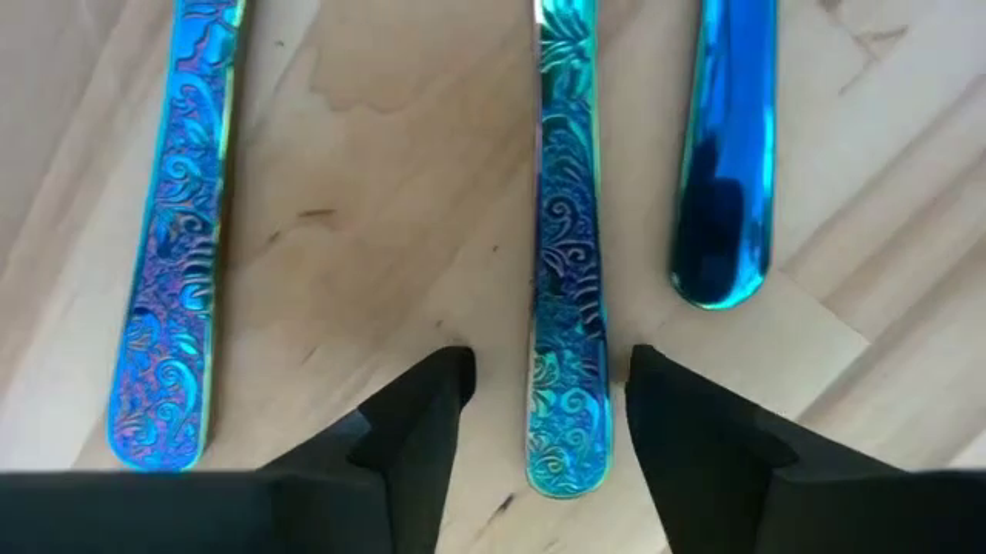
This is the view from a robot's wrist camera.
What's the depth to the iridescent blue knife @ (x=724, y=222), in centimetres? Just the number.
9.0

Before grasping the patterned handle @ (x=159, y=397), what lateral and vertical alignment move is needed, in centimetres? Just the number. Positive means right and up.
(-7.8, -0.1)

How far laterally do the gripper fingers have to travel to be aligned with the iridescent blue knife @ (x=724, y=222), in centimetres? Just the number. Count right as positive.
3.1

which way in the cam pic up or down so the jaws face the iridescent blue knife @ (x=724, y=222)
up

